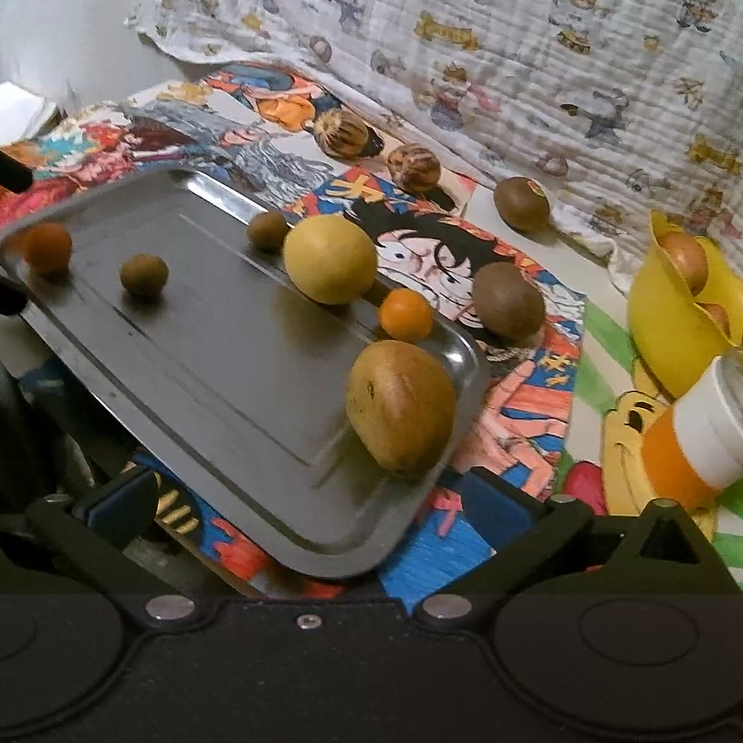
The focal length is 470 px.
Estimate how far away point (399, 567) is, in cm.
19.5
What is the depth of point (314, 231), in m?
0.292
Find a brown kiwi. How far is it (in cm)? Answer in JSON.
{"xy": [509, 305], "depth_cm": 31.0}
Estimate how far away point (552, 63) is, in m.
0.362
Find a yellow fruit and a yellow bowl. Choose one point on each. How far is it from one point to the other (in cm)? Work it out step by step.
Yellow fruit: pixel (330, 259), depth ≈ 28.2 cm
Yellow bowl: pixel (677, 339), depth ≈ 30.0 cm
Offset in the image plane ≈ 29.1 cm
Depth offset = 30.0 - 28.2 = 1.8 cm
Distance = √(offset in the image plane² + depth offset²) = √(29.1² + 1.8²) = 29.2 cm
